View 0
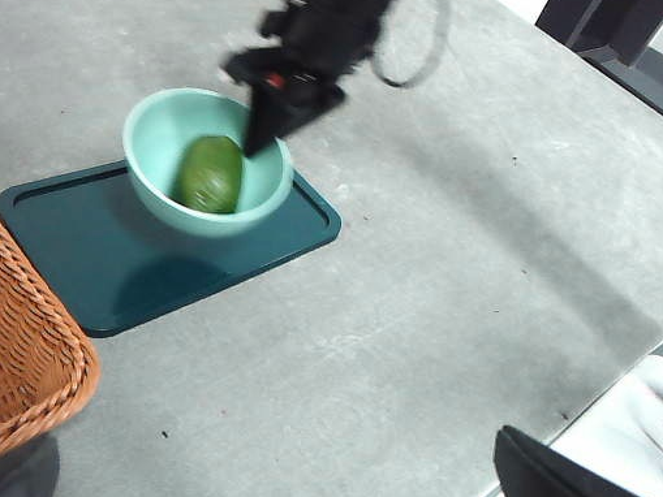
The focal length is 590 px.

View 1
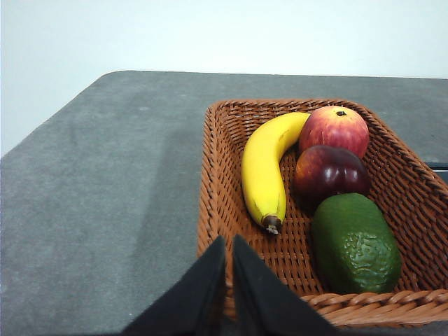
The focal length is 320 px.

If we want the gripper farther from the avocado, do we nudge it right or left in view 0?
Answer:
Right
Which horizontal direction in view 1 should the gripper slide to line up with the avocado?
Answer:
Right
